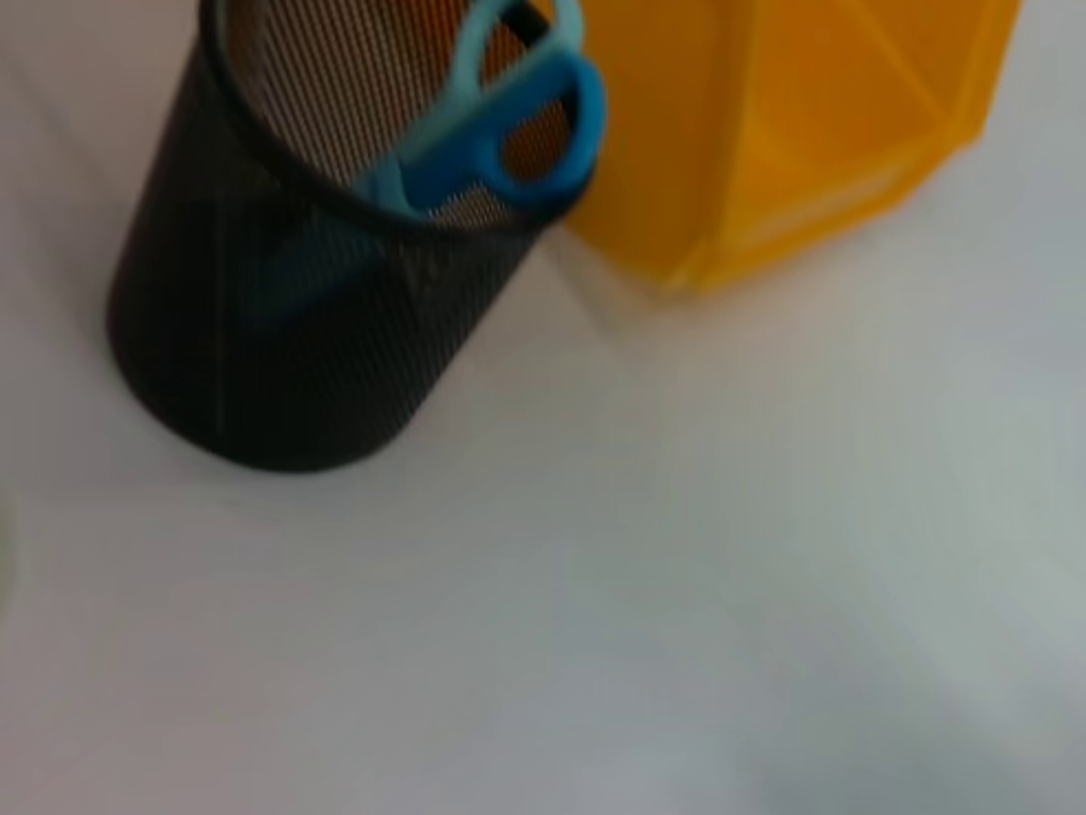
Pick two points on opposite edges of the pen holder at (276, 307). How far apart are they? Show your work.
Physical size ≈ 7.5 cm
Edges: (158, 159), (516, 269)
Apparent size = √((516 − 158)² + (269 − 159)²) = 375 px
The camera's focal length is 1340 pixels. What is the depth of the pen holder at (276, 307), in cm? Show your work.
Distance from the camera = focal length × physical size / apparent size = 1340 × 7.5 / 375 = 26.8 cm
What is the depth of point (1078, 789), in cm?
42.7
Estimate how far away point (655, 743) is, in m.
0.35
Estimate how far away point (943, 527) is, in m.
0.45
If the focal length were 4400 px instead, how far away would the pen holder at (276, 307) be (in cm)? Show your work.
Distance from the camera = focal length × physical size / apparent size = 4400 × 7.5 / 375 = 88.0 cm
